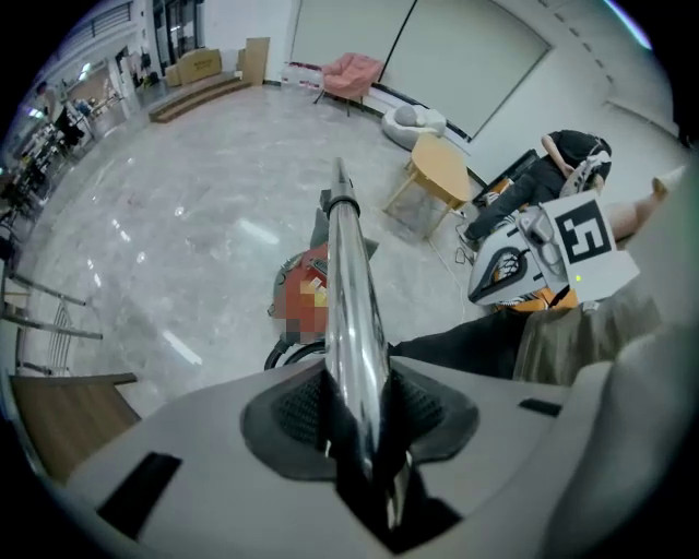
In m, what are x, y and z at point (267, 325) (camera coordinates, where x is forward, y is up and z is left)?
(0.763, -0.240, 0.431)

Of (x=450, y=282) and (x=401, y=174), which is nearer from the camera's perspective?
(x=450, y=282)

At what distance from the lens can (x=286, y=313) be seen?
1.530 ft

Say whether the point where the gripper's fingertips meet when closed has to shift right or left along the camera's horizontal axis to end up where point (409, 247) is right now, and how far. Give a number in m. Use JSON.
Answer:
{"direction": "right", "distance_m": 0.415}

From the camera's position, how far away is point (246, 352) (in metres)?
0.690

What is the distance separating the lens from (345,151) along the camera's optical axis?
1.432 metres

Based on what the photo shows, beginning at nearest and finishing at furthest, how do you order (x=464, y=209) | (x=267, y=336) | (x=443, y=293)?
(x=267, y=336) → (x=443, y=293) → (x=464, y=209)

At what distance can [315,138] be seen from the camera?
4.586 feet

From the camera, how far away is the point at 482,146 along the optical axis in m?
1.794

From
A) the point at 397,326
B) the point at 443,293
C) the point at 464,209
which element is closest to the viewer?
the point at 397,326

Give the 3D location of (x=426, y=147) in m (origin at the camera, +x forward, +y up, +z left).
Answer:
(1.009, 1.000, -0.564)

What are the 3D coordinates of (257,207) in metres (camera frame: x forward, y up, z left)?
(0.959, 0.468, 0.632)

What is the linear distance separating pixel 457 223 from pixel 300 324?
1772 millimetres

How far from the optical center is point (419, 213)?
54.32 inches

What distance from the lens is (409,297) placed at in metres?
1.042

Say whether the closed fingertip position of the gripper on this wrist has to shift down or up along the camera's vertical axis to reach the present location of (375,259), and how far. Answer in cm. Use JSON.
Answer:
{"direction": "up", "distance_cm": 17.9}

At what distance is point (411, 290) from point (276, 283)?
840 mm

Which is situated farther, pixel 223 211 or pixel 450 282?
pixel 450 282

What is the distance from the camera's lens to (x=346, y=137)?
155.3 centimetres

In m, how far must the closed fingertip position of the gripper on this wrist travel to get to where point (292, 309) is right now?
0.385

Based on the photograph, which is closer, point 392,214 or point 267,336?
point 267,336

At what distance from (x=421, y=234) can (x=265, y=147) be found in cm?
159.2

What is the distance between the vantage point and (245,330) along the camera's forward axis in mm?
723

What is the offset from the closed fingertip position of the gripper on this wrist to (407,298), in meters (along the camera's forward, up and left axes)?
(0.929, -0.078, -0.350)

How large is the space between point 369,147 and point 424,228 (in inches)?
45.78

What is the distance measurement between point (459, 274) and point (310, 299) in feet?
4.264

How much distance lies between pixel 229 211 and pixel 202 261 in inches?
14.80
